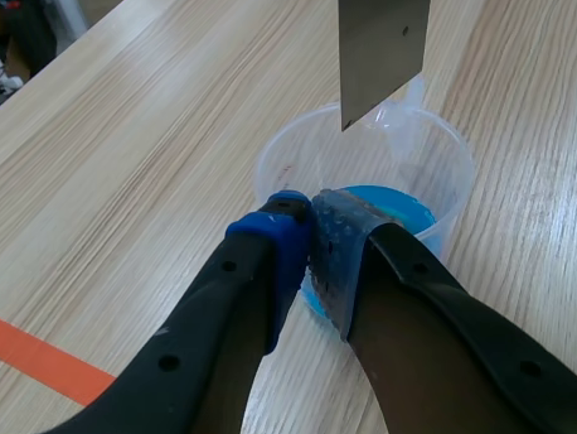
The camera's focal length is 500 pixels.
sensor-to-pixel [572, 23] distance - 16.4 in
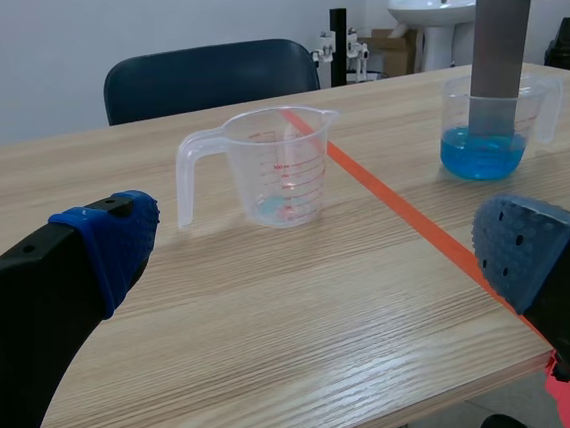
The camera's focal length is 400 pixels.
sensor-to-pixel [474, 137] distance - 14.9 in
